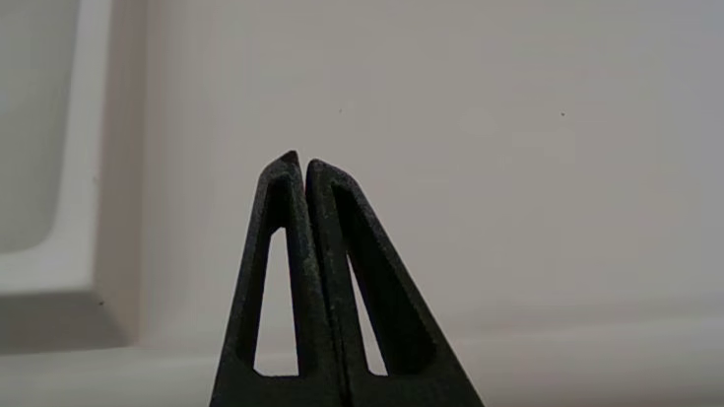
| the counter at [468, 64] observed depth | 12.8 inches |
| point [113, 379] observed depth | 8.8 inches |
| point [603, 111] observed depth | 12.6 inches |
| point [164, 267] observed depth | 10.1 inches |
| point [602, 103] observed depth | 12.7 inches |
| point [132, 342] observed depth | 9.1 inches |
